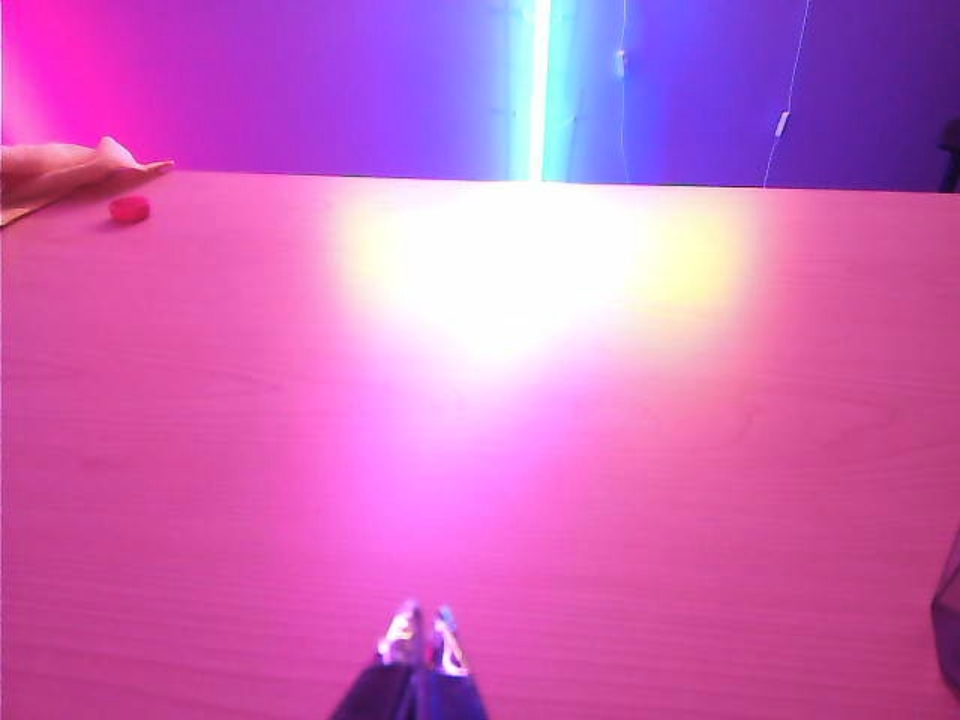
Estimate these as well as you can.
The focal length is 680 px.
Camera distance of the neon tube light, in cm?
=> 178.5
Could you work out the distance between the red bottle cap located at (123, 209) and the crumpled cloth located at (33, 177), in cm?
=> 11.1
